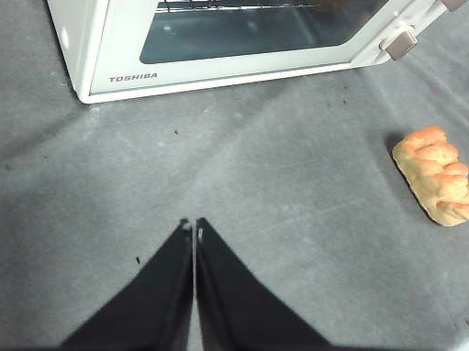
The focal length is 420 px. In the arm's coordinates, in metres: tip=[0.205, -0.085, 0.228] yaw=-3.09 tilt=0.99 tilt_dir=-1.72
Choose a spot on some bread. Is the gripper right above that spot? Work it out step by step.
Bread: pixel (450, 197)
Where the gripper would land: (109, 340)
Offset right in the image: about 0.307 m
Offset up in the image: about 0.132 m
Image right, in the arm's axes = (cos(yaw), sin(yaw)) = (cos(-3.09), sin(-3.09)) = (-0.999, -0.052)
Image up, in the arm's axes = (-sin(yaw), cos(yaw)) = (0.052, -0.999)
Move = offset right * image right + offset up * image up = 0.307 * (-0.999, -0.052) + 0.132 * (0.052, -0.999) = (-0.300, -0.148) m
Goal = tip + move = (0.205, -0.085) + (-0.300, -0.148) = (-0.095, -0.233) m
Length of the move = sqrt((-0.300)^2 + (-0.148)^2) = 0.335 m
Lined up (within 0.02 m)? 0.335 >= 0.02, so no
